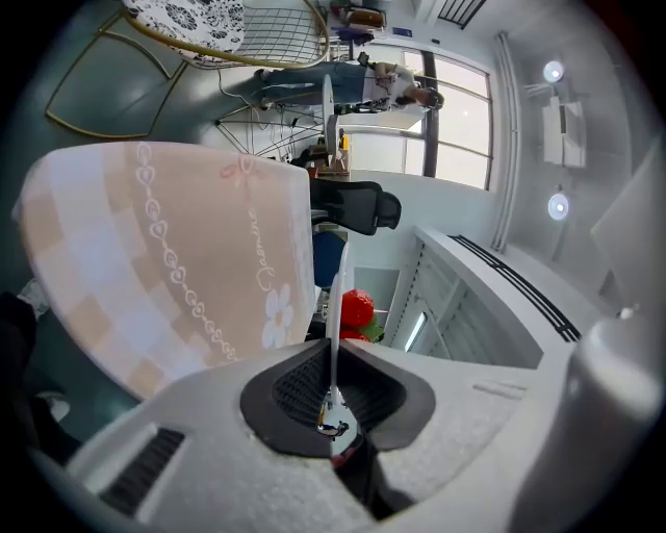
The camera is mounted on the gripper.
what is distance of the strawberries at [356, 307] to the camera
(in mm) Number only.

120

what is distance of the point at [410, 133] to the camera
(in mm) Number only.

2934

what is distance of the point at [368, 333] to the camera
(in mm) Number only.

123

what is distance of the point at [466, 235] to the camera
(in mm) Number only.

3474

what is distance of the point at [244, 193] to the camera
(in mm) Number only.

216

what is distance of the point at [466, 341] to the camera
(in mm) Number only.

1871

